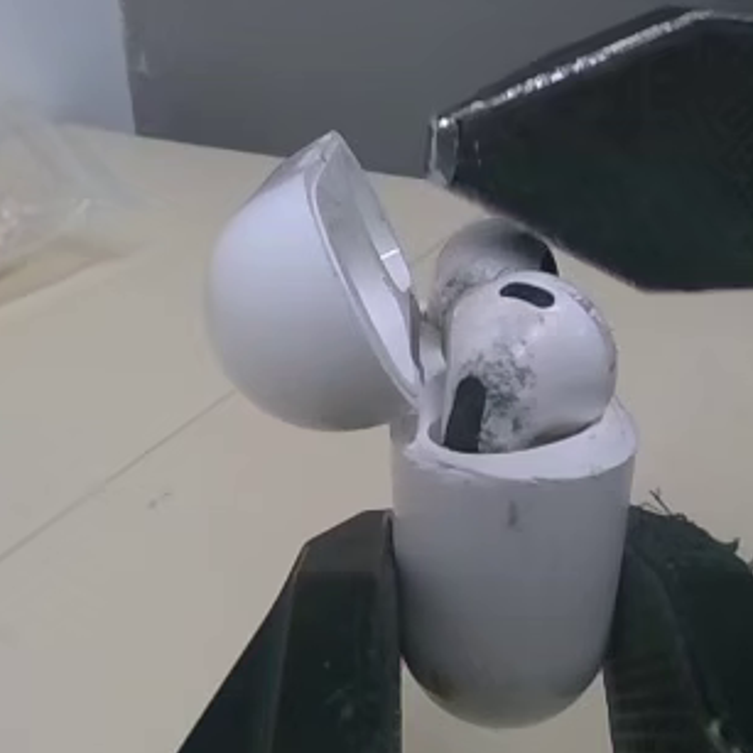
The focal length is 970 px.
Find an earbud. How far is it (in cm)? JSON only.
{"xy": [531, 349], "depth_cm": 7.4}
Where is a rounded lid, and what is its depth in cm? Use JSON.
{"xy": [312, 312], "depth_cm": 7.2}
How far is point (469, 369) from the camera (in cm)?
7.5
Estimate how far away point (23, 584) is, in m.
0.28
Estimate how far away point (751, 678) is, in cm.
6.6
